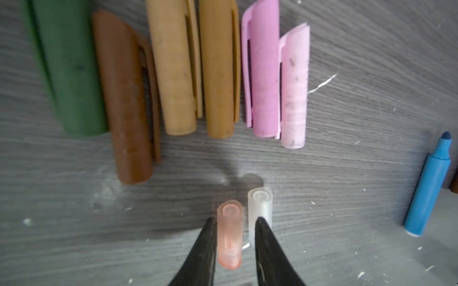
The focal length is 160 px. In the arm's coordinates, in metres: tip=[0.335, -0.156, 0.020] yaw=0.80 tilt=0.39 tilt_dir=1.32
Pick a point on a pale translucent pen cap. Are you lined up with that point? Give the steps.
Pale translucent pen cap: pixel (260, 195)
Going straight down, the gripper lands at: (233, 228)
Offset right in the picture ≈ 0.019 m
Offset up in the picture ≈ 0.015 m
Picture right, in the arm's axes = (cos(yaw), sin(yaw)) = (cos(0.80), sin(0.80)) = (0.697, 0.717)
Picture up, in the arm's axes = (-sin(yaw), cos(yaw)) = (-0.717, 0.697)
Move = offset right × picture right + offset up × picture up = 0.019 × (0.697, 0.717) + 0.015 × (-0.717, 0.697) = (0.002, 0.024) m
Target = tip + move = (0.335, -0.156) + (0.002, 0.024) = (0.337, -0.132) m
Length of the move = √(0.002² + 0.024²) = 0.024 m
Lined up (within 0.02 m)? 0.024 ≥ 0.02, so no
